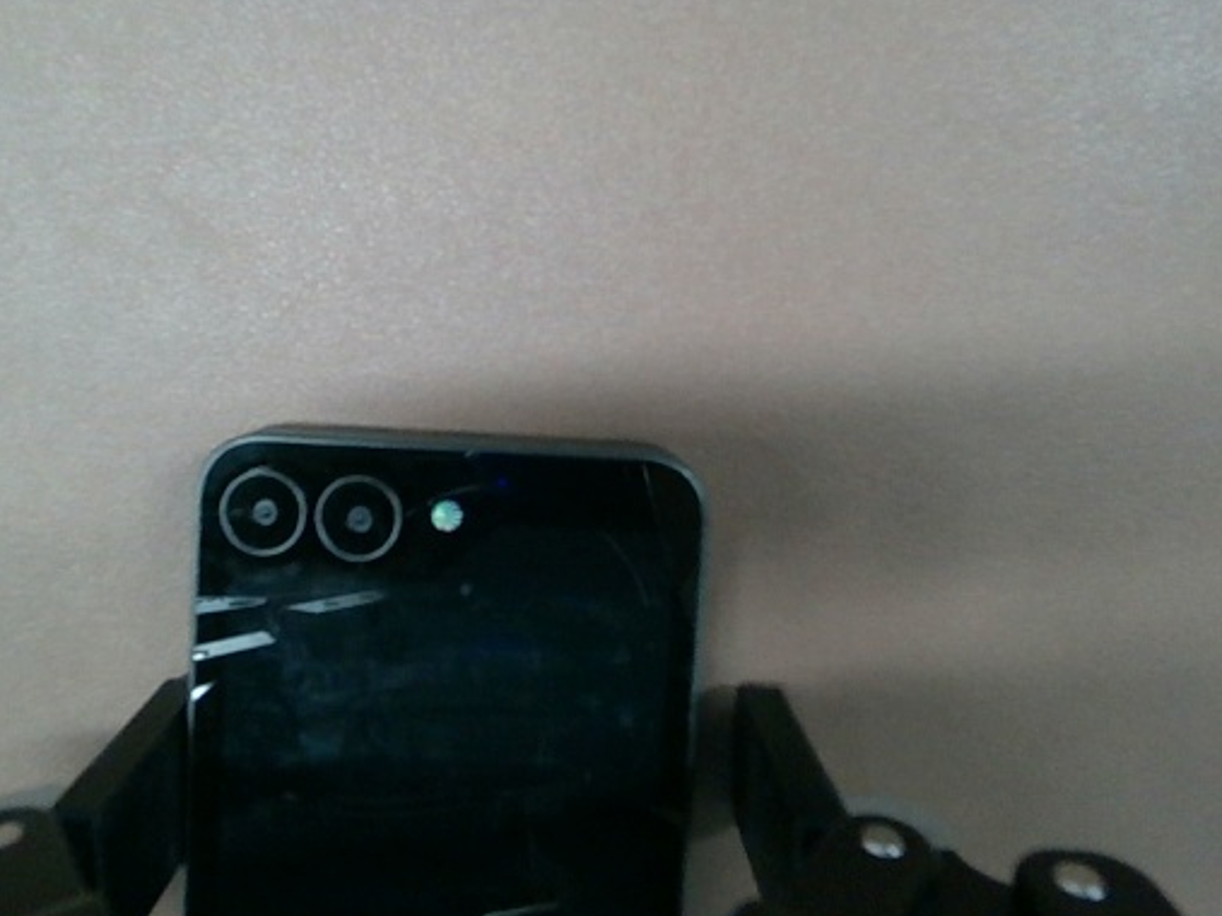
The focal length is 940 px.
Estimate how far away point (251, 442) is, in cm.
12.7
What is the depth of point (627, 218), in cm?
14.2
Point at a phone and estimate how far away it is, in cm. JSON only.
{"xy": [444, 666], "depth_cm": 12.9}
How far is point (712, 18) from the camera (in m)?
0.141
